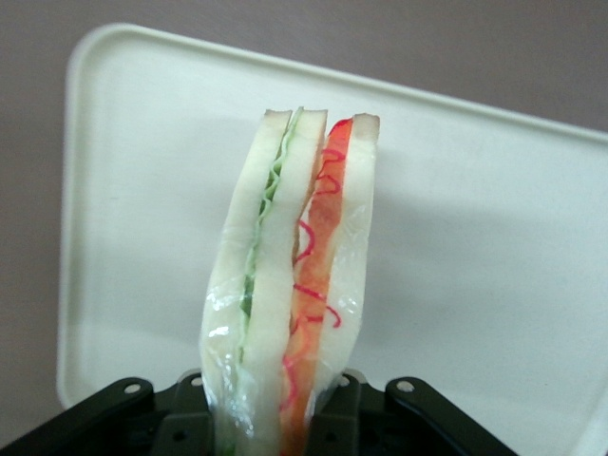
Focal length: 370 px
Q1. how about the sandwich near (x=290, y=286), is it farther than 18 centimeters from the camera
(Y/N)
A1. N

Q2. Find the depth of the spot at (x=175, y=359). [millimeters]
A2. It's about 254 millimeters away.

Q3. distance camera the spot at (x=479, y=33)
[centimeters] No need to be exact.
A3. I'd say 20 centimeters.

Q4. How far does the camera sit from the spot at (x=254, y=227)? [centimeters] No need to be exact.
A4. I'd estimate 11 centimeters.

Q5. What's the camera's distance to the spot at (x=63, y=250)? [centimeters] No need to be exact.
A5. The depth is 24 centimeters.

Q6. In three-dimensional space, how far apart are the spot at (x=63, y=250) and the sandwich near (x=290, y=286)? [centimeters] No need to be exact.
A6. Looks like 20 centimeters.

